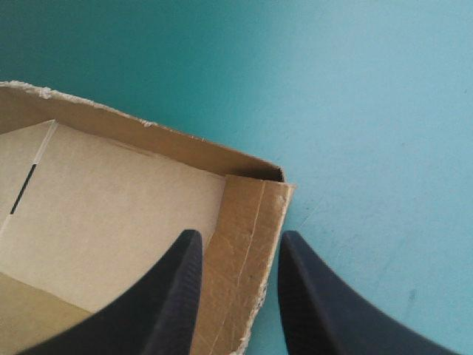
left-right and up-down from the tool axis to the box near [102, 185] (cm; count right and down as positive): (-13, 8)
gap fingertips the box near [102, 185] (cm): 27
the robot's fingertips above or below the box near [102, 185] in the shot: below
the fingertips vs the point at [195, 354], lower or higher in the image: higher
